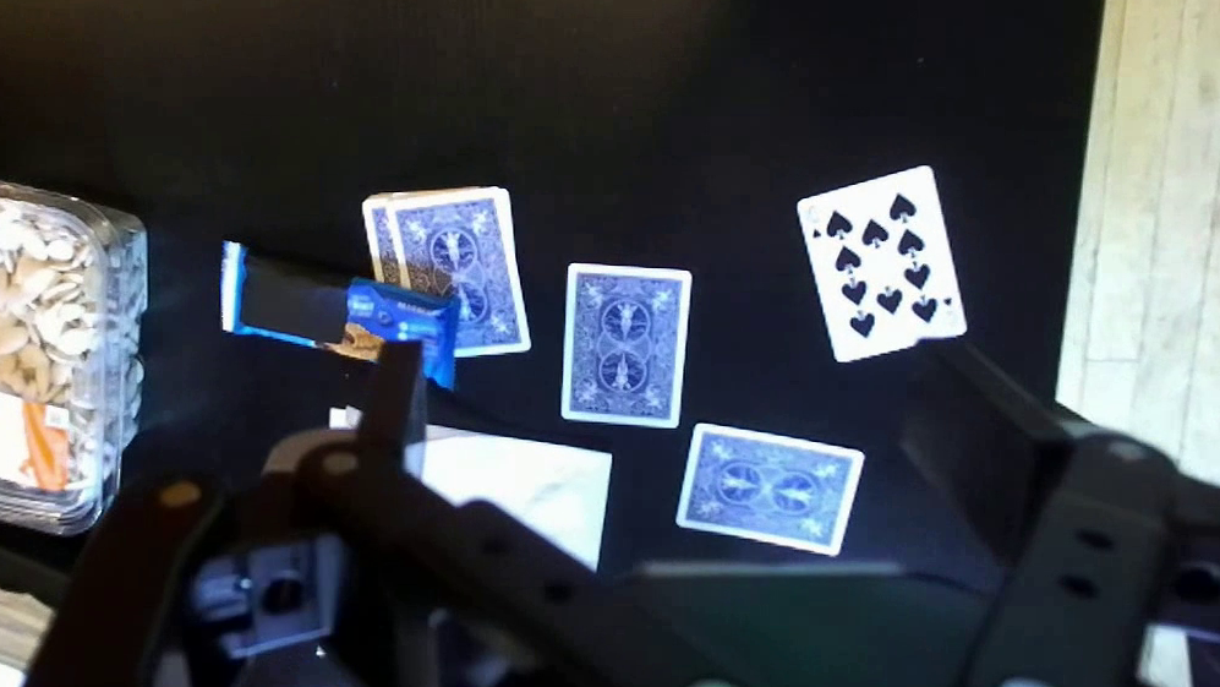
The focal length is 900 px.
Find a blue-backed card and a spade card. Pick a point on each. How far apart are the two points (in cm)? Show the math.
Blue-backed card: pixel (627, 347), depth ≈ 48.2 cm
Spade card: pixel (882, 263), depth ≈ 44.8 cm
Offset across the image ≈ 13.1 cm
Depth offset = 48.2 − 44.8 = 3.4 cm
Distance = √(offset across the image² + depth offset²) = √(13.1² + 3.4²) = 13.5 cm
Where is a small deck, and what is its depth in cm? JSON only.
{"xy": [485, 238], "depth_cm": 47.1}
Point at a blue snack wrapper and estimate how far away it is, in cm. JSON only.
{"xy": [404, 312], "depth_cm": 47.9}
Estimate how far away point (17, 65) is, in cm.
49.7
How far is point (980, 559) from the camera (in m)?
0.481
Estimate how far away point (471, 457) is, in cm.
51.2
